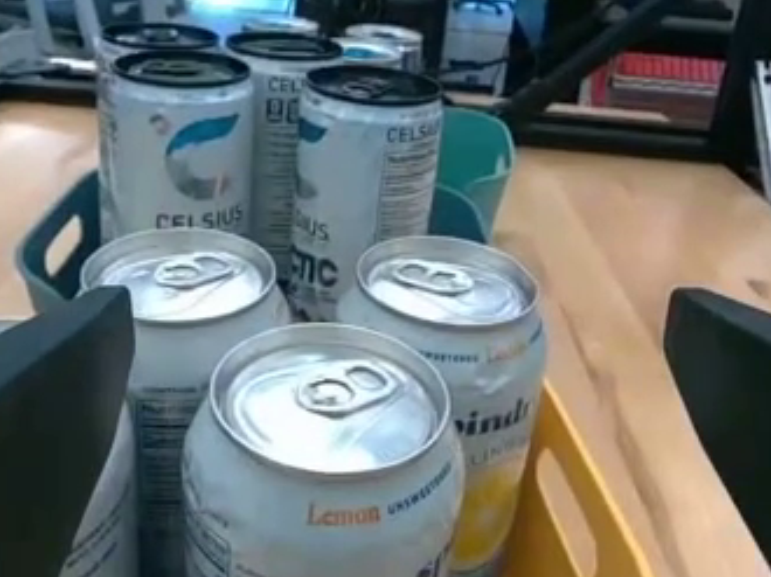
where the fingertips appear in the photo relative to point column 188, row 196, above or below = below
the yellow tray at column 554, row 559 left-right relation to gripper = right
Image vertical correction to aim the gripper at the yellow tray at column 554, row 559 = down
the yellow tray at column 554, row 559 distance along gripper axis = 7.0 centimeters
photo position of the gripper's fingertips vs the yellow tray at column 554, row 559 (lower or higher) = higher
